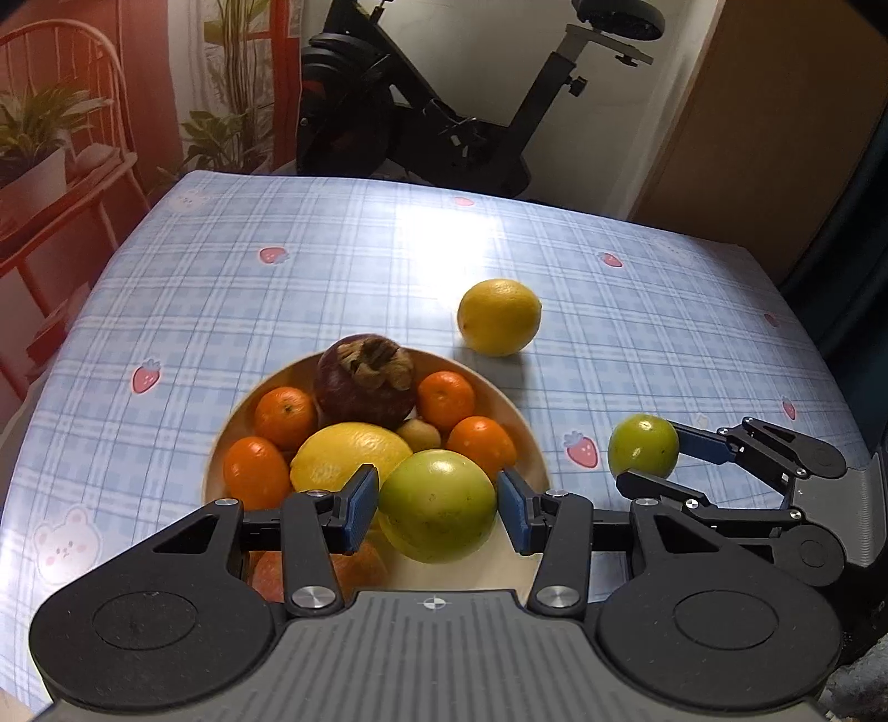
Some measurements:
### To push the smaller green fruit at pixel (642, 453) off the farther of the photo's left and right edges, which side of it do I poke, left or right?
right

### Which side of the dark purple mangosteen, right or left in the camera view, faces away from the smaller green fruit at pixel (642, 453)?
left

